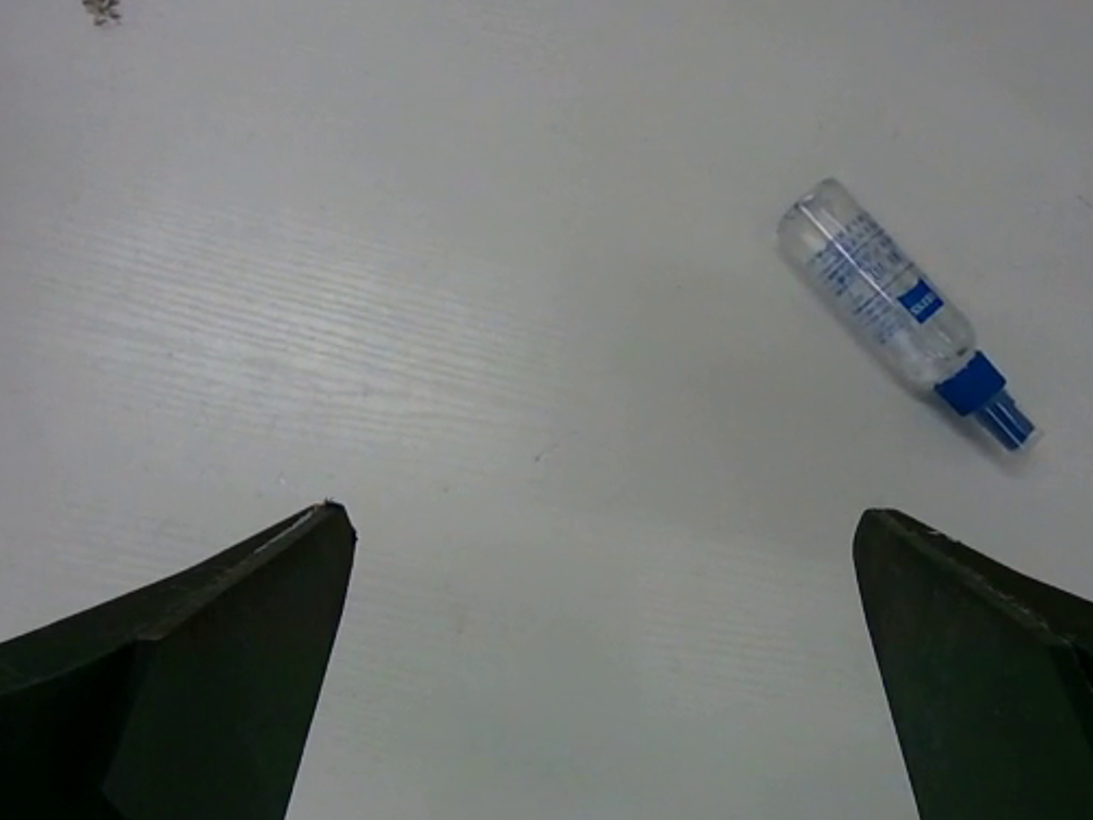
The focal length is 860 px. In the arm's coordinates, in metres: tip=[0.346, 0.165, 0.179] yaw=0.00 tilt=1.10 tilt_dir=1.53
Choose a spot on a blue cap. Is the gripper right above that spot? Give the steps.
Blue cap: at (974, 389)
Where the gripper would land: (569, 574)
Offset right in the picture ~ 0.153 m
Offset up in the picture ~ 0.067 m
Picture right, in the arm's axes = (cos(yaw), sin(yaw)) = (cos(0.00), sin(0.00)) = (1.000, 0.000)
Picture up, in the arm's axes = (-sin(yaw), cos(yaw)) = (0.000, 1.000)
Move = offset right * picture right + offset up * picture up = 0.153 * (1.000, 0.000) + 0.067 * (0.000, 1.000) = (0.153, 0.067) m
Goal = tip + move = (0.346, 0.165) + (0.153, 0.067) = (0.499, 0.232) m
Length of the move = sqrt(0.153**2 + 0.067**2) = 0.167 m
Lined up (within 0.02 m)? 0.167 >= 0.02, so no
